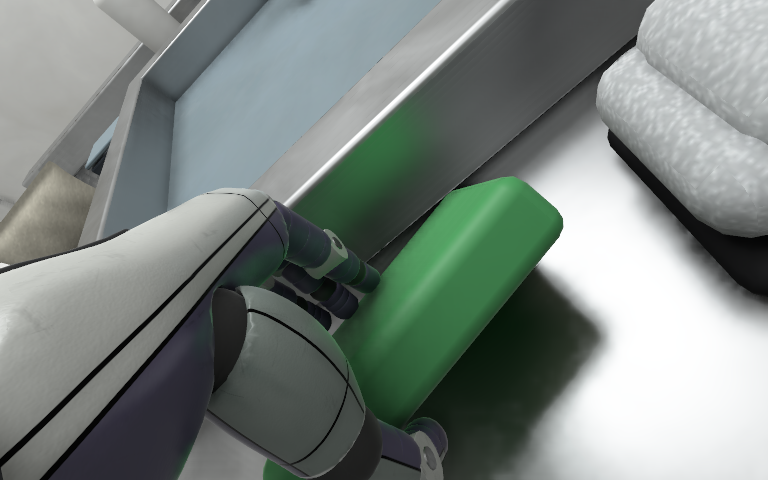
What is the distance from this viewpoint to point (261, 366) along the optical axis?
77 mm

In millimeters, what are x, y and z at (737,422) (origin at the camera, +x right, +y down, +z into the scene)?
(116, 60, 128)

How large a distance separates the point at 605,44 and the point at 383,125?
0.432 ft

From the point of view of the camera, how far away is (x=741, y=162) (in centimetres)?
10.6

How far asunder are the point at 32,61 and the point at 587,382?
7.655 feet

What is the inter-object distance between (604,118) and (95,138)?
1270 mm

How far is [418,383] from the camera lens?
13.1cm

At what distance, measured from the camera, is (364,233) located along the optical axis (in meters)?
0.241

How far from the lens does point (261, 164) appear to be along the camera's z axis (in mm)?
414

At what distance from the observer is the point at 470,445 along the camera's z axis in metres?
0.172

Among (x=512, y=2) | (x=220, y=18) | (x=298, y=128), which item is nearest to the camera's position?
(x=512, y=2)

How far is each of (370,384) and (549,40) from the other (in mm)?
188

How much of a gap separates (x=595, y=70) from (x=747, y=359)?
16.7 centimetres

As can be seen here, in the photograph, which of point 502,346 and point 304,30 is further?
point 304,30

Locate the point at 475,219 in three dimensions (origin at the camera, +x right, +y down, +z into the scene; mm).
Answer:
(31, -7, 131)

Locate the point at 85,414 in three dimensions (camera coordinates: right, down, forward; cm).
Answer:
(-3.7, 2.2, 4.8)

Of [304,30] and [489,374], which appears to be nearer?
[489,374]

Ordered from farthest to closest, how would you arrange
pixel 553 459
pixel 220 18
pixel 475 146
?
pixel 220 18 > pixel 475 146 > pixel 553 459

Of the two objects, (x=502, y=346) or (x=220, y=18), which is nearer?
(x=502, y=346)

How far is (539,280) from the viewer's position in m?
0.188

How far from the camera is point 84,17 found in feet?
5.367

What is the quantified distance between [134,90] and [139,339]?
0.811 metres

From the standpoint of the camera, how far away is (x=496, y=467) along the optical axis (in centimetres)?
16.2
